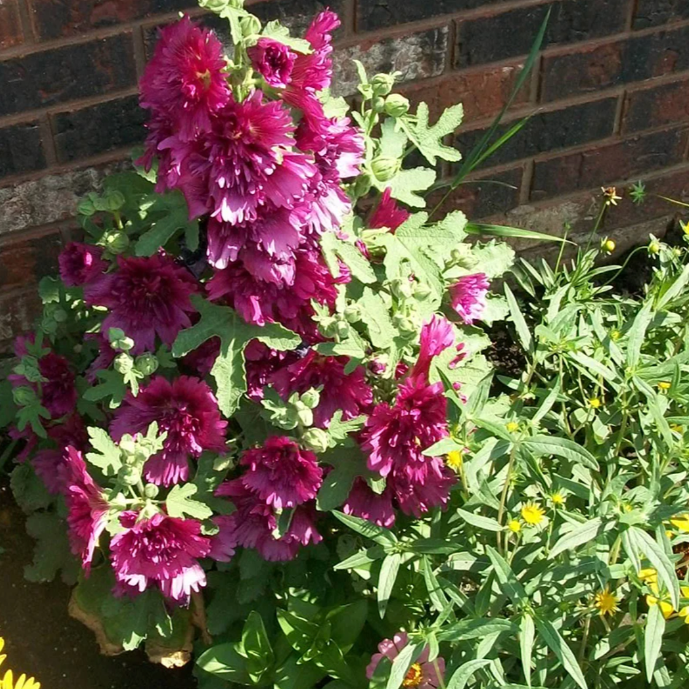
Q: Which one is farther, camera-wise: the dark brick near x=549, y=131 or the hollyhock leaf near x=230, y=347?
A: I think the dark brick.
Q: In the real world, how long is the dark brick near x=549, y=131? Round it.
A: Probably 20 centimetres.
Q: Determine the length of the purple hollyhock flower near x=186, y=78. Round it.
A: close to 11 centimetres
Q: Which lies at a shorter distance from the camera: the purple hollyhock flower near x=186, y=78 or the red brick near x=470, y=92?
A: The purple hollyhock flower sits closer.
